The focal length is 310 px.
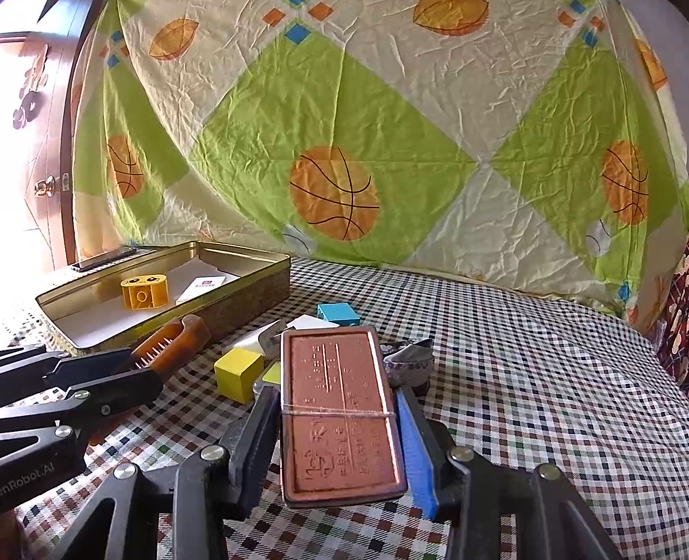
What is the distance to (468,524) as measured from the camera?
0.149ft

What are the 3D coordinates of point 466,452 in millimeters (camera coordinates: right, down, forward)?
(35, 48, 72)

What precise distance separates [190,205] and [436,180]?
1.575 ft

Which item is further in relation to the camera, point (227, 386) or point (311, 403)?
point (227, 386)

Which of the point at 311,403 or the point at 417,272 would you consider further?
the point at 417,272

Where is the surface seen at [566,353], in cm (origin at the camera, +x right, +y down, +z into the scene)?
(27.7, 8.2, 29.8)

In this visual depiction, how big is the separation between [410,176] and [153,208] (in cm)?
54.3

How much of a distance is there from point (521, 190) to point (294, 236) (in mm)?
405

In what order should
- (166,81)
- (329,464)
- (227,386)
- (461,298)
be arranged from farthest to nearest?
(166,81), (461,298), (227,386), (329,464)

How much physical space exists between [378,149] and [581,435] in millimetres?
461

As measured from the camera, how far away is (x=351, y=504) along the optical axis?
0.08 m

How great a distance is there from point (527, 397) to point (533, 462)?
7.8 cm

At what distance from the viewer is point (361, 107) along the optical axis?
1.452ft

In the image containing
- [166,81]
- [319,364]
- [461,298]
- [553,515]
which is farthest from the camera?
[166,81]

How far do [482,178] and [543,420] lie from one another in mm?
375

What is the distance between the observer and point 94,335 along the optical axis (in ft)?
0.78

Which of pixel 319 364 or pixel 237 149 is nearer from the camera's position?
pixel 319 364

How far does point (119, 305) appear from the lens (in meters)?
0.31

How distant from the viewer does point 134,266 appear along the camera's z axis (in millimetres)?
354

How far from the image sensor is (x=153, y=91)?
0.48 m

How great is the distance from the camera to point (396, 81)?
1.375 feet

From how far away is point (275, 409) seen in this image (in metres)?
0.10

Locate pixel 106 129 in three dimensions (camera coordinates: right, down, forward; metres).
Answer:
(-0.576, -0.398, 0.516)
